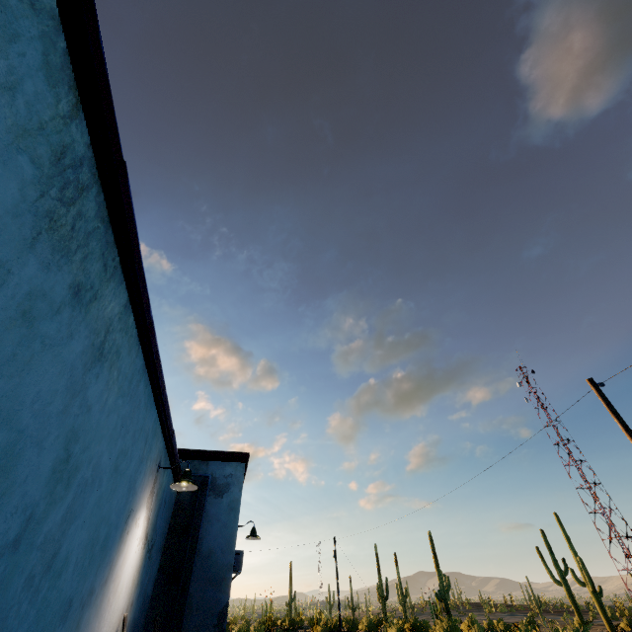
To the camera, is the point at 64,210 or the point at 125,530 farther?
the point at 125,530

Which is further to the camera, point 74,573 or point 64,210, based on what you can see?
point 74,573

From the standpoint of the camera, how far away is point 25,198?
5.52 feet

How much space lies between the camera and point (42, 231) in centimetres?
185

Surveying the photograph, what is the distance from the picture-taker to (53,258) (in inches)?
78.1

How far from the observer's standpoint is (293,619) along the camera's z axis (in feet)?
206

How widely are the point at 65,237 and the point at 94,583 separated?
371cm

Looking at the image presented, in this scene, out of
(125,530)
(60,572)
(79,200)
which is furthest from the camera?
(125,530)

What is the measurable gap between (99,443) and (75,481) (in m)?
0.40

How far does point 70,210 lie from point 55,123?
501mm

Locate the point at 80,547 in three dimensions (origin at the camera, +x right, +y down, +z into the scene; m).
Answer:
(-2.19, 2.15, 2.94)

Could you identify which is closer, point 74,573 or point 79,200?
point 79,200

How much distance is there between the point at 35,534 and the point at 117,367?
4.61 feet

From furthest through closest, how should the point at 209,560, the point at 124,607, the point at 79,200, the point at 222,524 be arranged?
the point at 222,524
the point at 209,560
the point at 124,607
the point at 79,200

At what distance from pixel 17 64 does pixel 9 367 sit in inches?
60.3

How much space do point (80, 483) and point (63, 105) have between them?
2908mm

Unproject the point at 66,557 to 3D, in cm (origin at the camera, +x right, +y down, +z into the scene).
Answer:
(-213, 206, 270)

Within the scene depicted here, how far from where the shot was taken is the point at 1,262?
62.6 inches

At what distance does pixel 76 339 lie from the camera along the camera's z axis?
7.78ft

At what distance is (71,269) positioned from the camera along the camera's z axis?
2186mm

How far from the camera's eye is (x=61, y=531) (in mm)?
2559

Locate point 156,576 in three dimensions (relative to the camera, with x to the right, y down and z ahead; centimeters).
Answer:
(-344, 561, 682)

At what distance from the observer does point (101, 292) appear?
2.65 m
